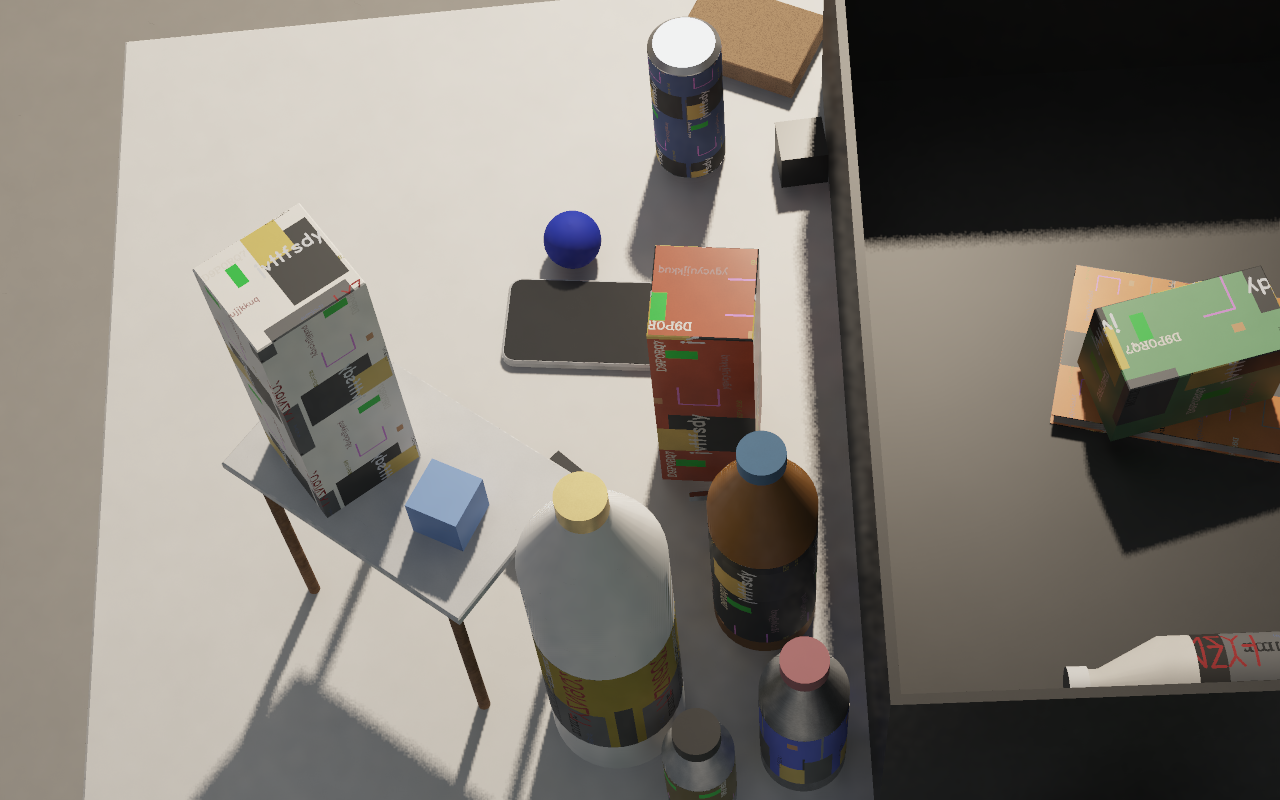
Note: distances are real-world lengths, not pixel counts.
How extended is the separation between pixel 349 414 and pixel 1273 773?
59.3 cm

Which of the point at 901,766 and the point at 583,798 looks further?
the point at 583,798

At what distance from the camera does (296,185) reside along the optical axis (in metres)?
1.651

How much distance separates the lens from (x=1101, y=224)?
1586 mm

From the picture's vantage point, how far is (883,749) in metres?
1.266

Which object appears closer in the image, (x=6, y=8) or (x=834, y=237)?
(x=834, y=237)

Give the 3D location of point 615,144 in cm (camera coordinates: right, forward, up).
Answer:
(-1.9, 165.1, 19.6)

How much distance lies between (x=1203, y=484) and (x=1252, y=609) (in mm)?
96

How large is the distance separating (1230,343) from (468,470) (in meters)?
0.516

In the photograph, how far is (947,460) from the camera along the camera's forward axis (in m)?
1.499

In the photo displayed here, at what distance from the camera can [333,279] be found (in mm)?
1145

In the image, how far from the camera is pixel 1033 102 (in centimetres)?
164.3

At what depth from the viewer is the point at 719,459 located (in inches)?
58.04

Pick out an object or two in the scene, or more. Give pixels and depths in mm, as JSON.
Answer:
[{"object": "bottle", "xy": [763, 545], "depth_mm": 1303}, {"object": "ball", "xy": [572, 239], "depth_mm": 1564}]

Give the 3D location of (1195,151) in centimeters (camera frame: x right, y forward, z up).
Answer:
(41.7, 161.3, 18.6)

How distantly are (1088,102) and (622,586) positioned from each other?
2.157 feet

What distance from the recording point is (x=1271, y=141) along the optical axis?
5.292ft

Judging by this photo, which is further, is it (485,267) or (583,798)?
(485,267)
